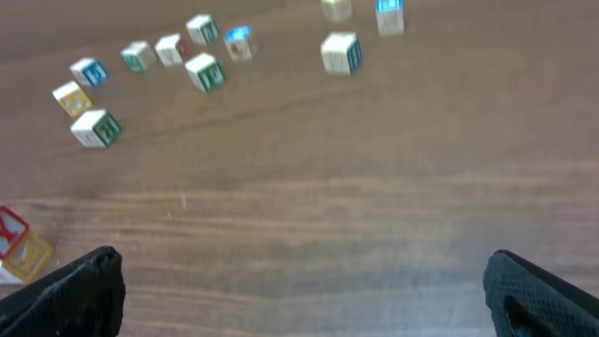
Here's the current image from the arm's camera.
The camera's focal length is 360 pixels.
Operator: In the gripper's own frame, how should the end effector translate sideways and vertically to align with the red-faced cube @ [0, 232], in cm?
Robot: 22.3 centimetres to the left / 9.9 centimetres down
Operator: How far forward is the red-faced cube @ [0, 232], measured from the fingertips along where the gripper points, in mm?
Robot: 131 millimetres
